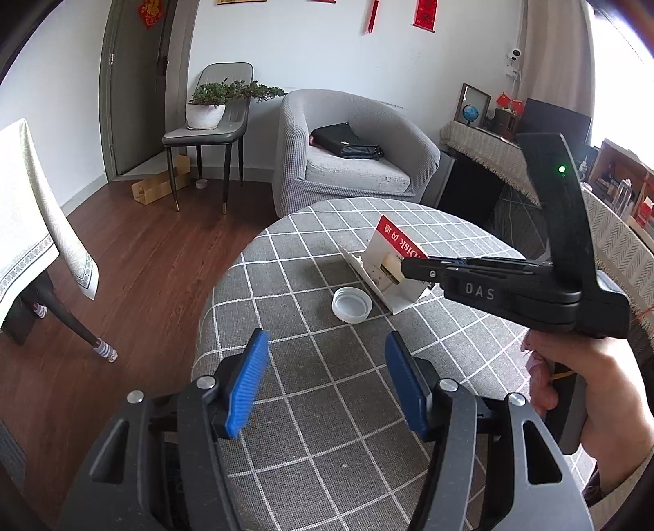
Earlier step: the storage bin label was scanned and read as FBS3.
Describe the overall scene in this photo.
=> A living room with a dark reddish wood floor is seen from above a round table covered in a grey checked cloth. A grey armchair and a chair holding a potted plant stand by the far wall, and a cluttered cabinet sits near a bright window. A hand at the right holds a black device, and black gripper jaws with blue tips reach in from the bottom.
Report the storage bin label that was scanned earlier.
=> The scanned storage bin label was FBS3.
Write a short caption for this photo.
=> Blue-tipped gripper over a checked tablecloth in a living room
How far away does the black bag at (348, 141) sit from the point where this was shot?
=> 1127 mm
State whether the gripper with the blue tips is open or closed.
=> The gripper is open, with a clear gap between its jaws.
